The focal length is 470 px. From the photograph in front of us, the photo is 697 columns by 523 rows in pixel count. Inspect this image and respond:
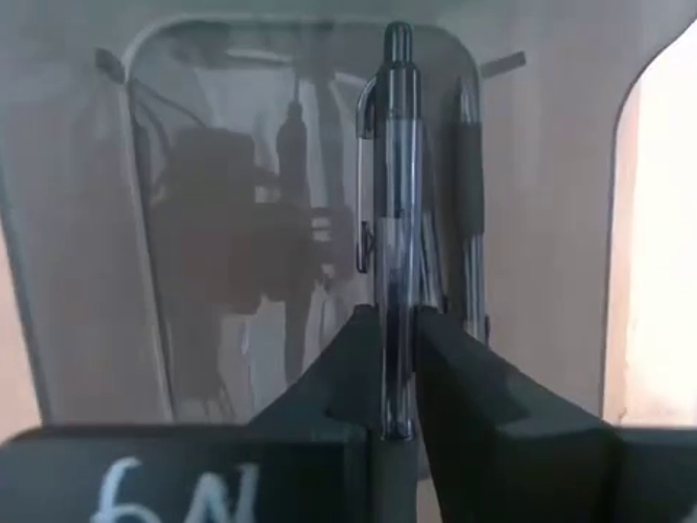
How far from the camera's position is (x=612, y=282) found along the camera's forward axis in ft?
0.696

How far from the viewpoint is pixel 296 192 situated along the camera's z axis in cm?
16.1

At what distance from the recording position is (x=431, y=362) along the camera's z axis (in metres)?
0.084

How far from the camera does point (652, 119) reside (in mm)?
203

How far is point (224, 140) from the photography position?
0.153 meters

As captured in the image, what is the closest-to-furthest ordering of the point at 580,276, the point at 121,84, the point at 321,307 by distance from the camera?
the point at 121,84 → the point at 321,307 → the point at 580,276

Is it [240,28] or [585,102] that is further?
[585,102]

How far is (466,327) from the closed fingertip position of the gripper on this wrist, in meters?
0.083

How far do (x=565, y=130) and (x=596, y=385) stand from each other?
0.386ft

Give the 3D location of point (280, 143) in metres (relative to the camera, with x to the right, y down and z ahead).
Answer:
(-0.023, -0.039, 0.157)

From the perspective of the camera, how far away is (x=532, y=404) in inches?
2.51

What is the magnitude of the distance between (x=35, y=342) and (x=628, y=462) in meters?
0.166

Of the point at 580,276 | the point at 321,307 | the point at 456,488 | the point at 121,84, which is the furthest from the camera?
the point at 580,276

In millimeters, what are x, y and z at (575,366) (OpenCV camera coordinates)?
(102, 47, 212)

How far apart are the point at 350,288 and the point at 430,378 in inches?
3.57

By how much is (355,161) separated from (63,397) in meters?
0.125

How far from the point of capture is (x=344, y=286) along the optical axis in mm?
173

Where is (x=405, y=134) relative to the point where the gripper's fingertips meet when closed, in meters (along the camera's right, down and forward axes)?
(0.002, -0.044, -0.013)

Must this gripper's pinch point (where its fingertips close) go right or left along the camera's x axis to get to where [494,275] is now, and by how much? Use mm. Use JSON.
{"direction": "right", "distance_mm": 48}

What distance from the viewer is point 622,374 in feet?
0.732

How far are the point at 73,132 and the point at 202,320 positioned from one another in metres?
0.071

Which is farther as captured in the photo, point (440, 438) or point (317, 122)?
point (317, 122)

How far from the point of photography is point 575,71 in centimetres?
18.7

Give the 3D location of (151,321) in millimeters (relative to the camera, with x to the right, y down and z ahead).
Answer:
(-66, 20, 157)

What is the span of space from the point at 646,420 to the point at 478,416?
0.224 m

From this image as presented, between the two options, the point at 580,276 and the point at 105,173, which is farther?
the point at 580,276

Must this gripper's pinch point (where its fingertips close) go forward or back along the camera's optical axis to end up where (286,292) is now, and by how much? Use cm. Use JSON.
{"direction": "forward", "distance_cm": 5.8}
